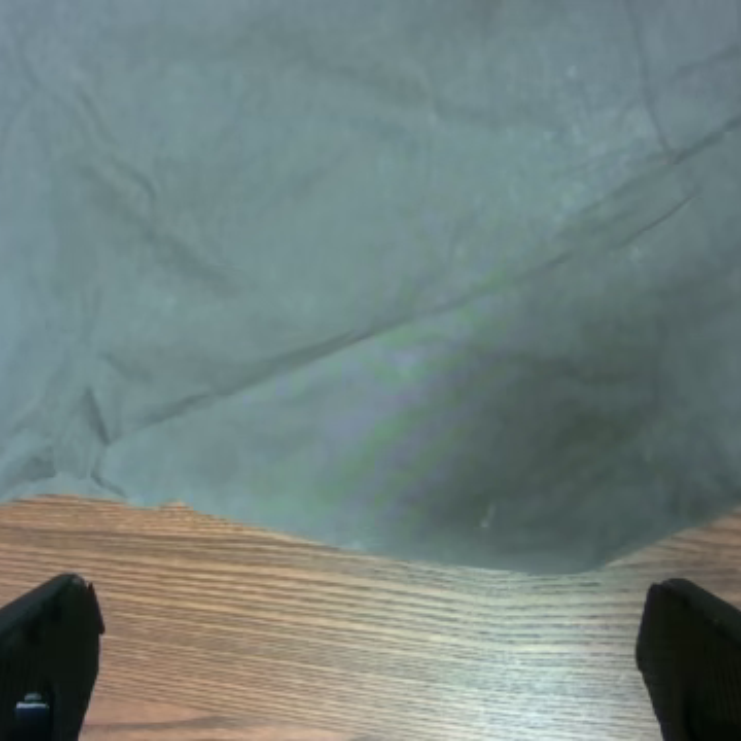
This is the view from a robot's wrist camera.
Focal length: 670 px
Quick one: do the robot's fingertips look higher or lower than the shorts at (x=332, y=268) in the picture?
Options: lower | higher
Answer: lower
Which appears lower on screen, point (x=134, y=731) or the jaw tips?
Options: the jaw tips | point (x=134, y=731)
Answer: point (x=134, y=731)
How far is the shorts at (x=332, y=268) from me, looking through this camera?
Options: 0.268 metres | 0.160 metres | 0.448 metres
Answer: 0.268 metres
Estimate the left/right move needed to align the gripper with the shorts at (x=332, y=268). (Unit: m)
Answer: 0.016 metres left
